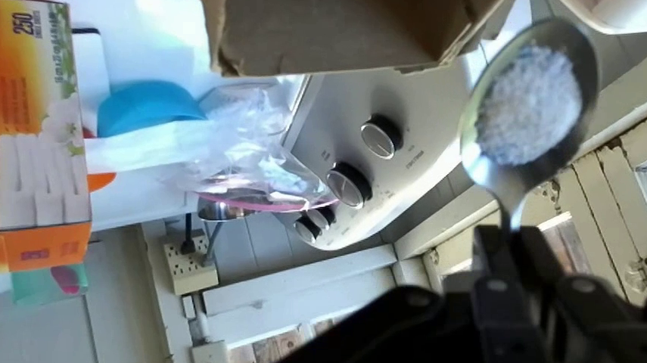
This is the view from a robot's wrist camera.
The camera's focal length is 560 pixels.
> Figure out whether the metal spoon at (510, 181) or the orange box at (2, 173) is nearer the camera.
The nearer one is the metal spoon.
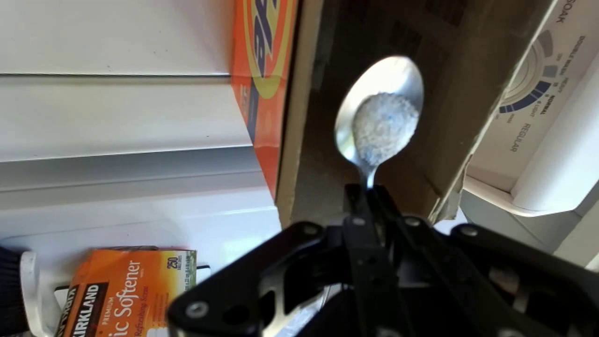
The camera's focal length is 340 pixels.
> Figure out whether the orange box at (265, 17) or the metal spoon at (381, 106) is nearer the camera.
The nearer one is the metal spoon.
